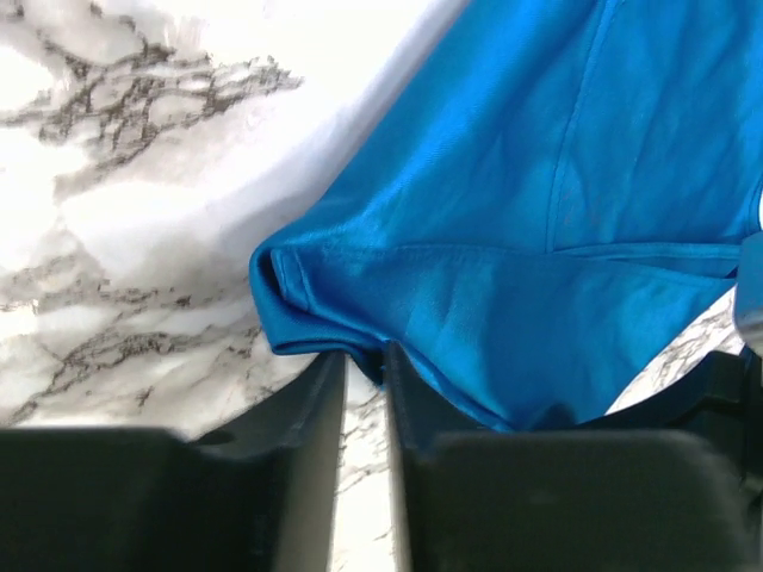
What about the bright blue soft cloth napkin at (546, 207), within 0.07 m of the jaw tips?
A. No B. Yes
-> A
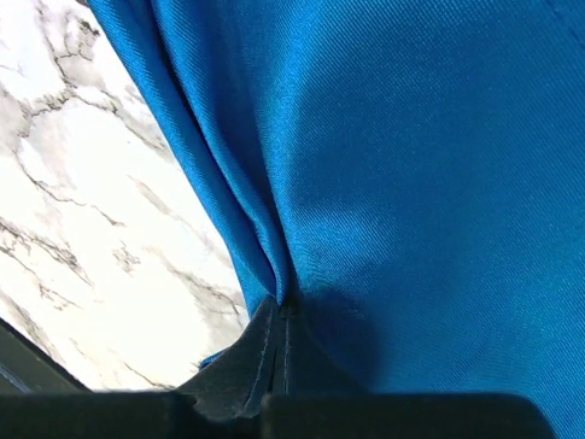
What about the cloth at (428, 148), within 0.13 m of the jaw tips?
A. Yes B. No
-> A
